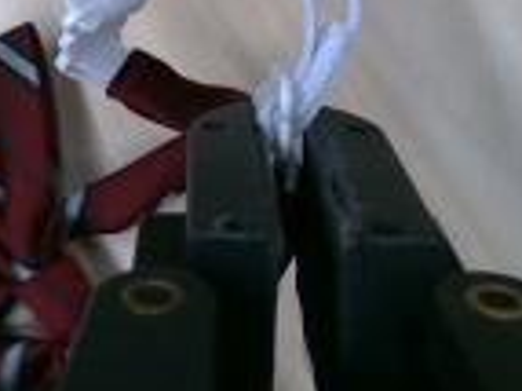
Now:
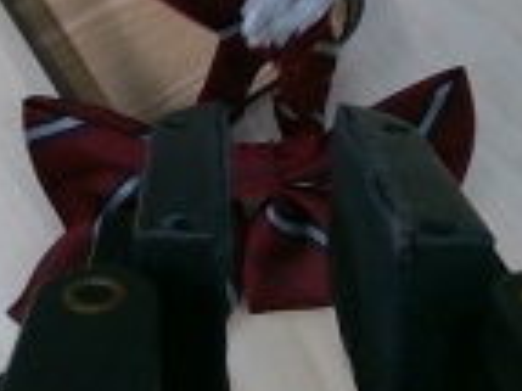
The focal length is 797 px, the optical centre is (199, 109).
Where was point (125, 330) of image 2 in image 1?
on the gripper
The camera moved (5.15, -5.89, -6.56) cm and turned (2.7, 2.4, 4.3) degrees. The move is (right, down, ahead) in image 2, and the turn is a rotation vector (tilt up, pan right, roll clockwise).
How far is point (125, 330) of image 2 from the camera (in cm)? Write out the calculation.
In image 1: it moves with the camera, so can't triangulate
Depth ~ 6.6 cm
